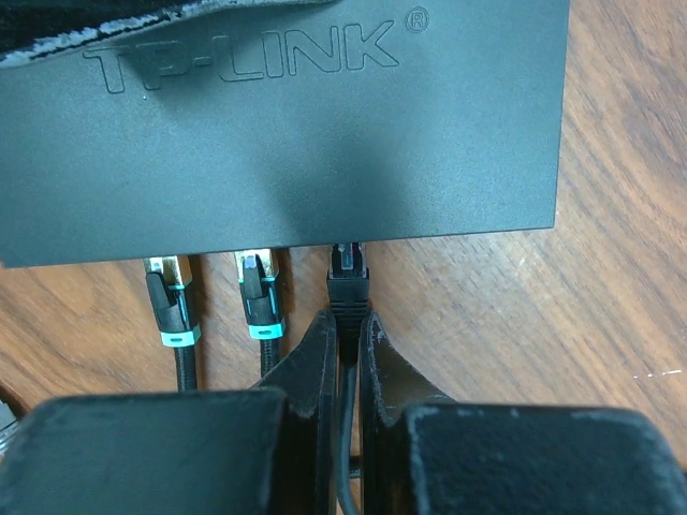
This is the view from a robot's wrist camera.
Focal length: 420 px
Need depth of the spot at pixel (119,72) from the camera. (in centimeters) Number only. 10.2
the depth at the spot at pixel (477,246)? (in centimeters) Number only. 14.2
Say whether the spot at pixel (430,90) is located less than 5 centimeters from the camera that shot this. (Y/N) N
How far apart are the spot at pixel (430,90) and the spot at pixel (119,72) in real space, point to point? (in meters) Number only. 0.076
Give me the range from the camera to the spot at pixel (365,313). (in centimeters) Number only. 13.5
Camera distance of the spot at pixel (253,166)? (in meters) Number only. 0.109
